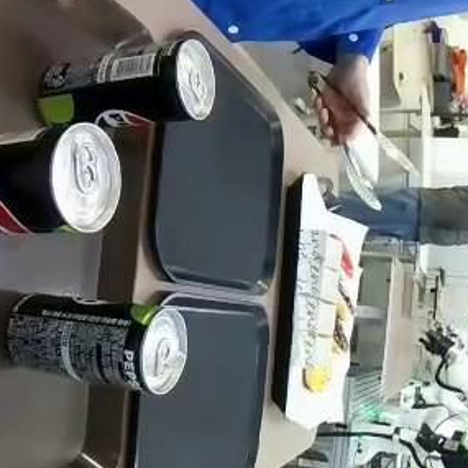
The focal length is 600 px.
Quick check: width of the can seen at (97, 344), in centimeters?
Roughly 4.9 cm
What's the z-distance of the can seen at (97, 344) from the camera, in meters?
Roughly 0.341 m
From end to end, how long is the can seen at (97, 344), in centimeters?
Roughly 11.8 cm
